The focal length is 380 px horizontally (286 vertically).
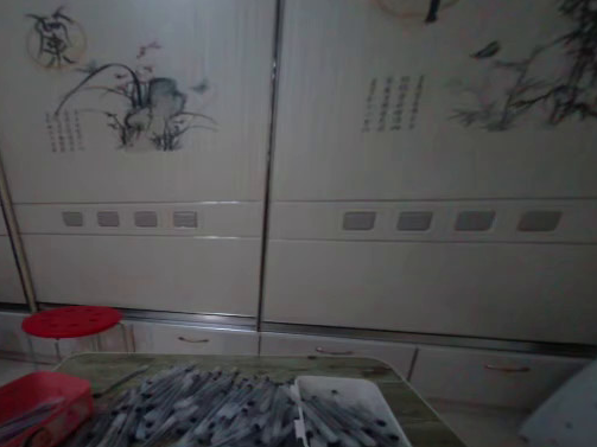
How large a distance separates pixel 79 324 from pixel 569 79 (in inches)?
58.61

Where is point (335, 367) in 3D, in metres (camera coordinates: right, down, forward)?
(0.082, 0.378, 0.739)

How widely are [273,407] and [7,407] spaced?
0.406 meters

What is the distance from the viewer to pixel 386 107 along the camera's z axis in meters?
1.196

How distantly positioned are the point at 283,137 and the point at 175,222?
0.473 m

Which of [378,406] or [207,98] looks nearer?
[378,406]

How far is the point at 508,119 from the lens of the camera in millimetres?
1187

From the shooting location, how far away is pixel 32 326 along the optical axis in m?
0.981

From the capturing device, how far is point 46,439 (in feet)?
1.166

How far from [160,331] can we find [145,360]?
73.0cm

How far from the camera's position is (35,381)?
1.520 feet

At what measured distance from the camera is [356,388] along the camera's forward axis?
0.580 m

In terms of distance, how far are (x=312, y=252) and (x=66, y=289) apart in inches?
40.49

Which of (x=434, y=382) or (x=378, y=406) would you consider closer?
(x=378, y=406)

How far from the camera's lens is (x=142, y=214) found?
130.1 centimetres

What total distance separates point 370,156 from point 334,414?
94.5cm

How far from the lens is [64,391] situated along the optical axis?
0.489m

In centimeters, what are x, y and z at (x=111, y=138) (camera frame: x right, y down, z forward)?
(-61.1, -37.2, 127.3)

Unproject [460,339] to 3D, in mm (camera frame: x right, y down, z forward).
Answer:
(519, 508, 1321)

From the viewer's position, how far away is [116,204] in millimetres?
1305
